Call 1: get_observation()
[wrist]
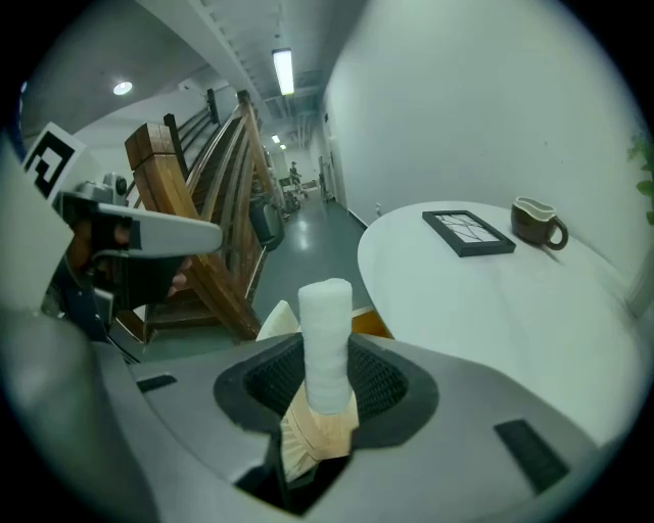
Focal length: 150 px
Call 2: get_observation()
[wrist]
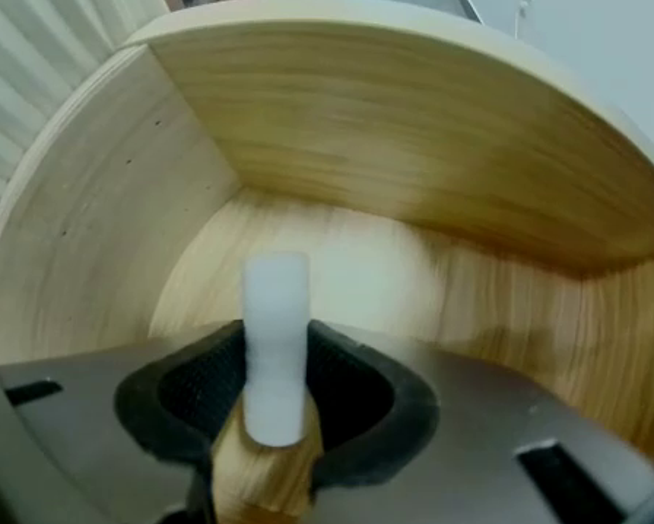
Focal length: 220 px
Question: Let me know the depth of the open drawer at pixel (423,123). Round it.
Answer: 6 cm

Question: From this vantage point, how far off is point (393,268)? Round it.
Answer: 12 cm

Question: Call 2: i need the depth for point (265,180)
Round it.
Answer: 11 cm

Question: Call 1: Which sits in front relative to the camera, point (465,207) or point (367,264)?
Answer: point (367,264)

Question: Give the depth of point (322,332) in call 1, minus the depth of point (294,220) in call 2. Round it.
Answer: -3 cm

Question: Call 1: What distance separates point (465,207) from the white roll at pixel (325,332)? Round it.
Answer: 47 cm

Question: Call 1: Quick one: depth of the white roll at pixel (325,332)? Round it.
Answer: 9 cm

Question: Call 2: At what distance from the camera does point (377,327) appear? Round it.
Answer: 12 cm

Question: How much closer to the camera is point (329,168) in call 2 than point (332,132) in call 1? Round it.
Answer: 209 cm

